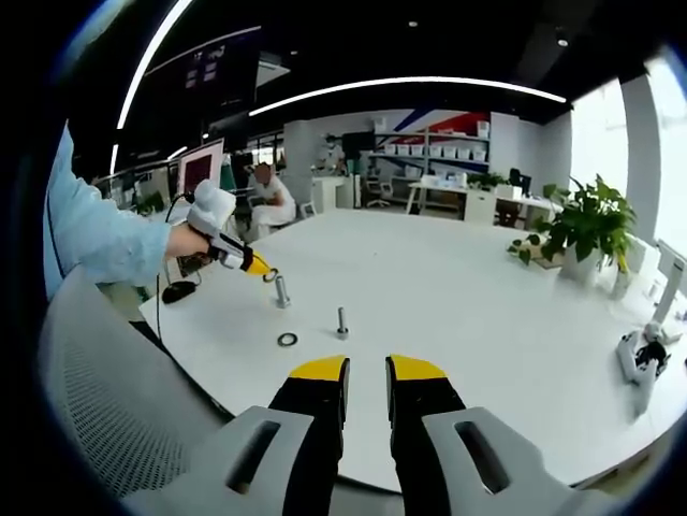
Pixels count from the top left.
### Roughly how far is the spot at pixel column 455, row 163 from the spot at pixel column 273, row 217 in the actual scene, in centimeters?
about 429 cm

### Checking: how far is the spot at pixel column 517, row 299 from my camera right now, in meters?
about 0.46 m

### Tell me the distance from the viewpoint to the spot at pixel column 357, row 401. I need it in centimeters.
about 26 cm

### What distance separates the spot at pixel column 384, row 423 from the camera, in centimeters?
about 23 cm

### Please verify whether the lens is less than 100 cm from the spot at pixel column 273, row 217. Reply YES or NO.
NO

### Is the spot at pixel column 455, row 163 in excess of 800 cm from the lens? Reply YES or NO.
NO

